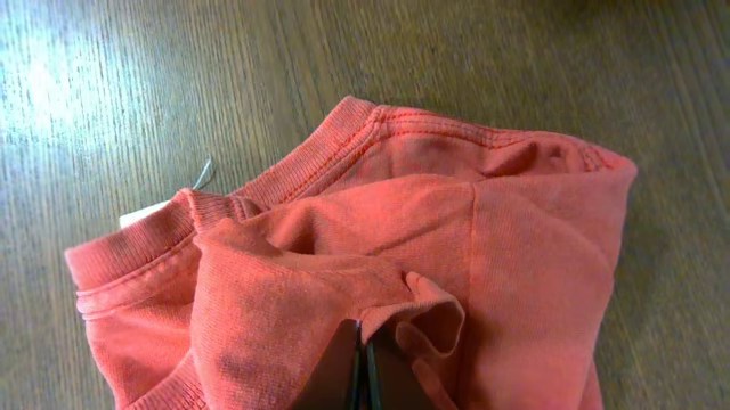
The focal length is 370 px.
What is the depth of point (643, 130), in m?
0.156
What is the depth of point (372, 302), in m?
0.101
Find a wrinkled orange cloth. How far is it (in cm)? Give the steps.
Position in the image: (429, 226)
Edge pixels: (66, 252), (617, 254)
Size in pixels = √((617 - 66)² + (254 - 252)²) = 551 px
True size ≈ 17.0 cm
Depth = focal length · true size / size in pixels = 370 · 17.0 / 551 = 11.4 cm
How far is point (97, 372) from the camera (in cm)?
14.1
